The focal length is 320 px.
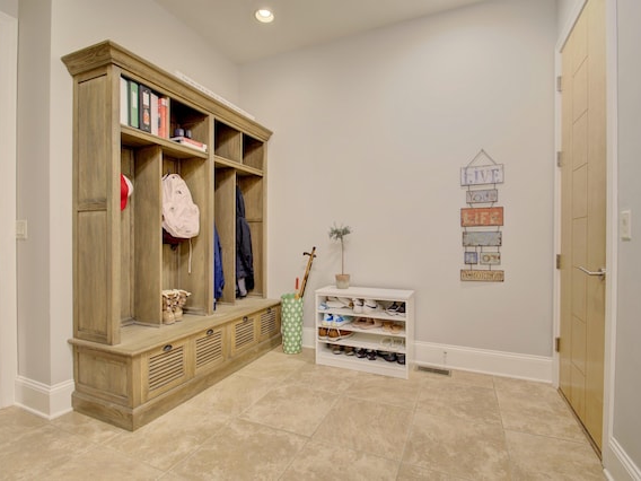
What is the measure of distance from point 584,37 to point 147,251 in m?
3.16

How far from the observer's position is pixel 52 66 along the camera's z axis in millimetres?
2007

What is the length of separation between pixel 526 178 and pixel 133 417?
10.1ft

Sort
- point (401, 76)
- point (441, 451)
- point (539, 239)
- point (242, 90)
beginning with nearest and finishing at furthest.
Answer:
point (441, 451), point (539, 239), point (401, 76), point (242, 90)

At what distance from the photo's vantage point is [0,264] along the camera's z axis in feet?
6.90

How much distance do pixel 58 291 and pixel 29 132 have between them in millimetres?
1020

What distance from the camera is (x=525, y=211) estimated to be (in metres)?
2.46

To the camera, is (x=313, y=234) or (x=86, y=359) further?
(x=313, y=234)

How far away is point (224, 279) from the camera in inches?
118

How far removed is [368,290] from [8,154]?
8.87 feet

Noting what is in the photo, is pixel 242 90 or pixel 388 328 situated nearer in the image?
pixel 388 328

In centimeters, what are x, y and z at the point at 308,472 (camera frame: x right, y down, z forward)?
(-5, 108, 150)

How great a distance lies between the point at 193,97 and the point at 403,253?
2.13 m

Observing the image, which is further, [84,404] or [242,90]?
[242,90]

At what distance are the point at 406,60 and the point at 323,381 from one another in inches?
111

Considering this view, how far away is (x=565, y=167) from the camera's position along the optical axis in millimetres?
2173

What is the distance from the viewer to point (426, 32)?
2.77 meters

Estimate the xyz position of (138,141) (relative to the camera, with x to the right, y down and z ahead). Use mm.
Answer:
(-1269, -690, 2292)

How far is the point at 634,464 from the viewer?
123 centimetres

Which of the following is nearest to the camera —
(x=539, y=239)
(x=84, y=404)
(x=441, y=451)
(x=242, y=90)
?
(x=441, y=451)

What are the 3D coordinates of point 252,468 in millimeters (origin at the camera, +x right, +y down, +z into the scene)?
(-322, 1080, 1540)

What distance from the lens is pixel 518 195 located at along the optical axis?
2.48 m

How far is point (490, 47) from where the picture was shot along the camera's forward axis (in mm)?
2559
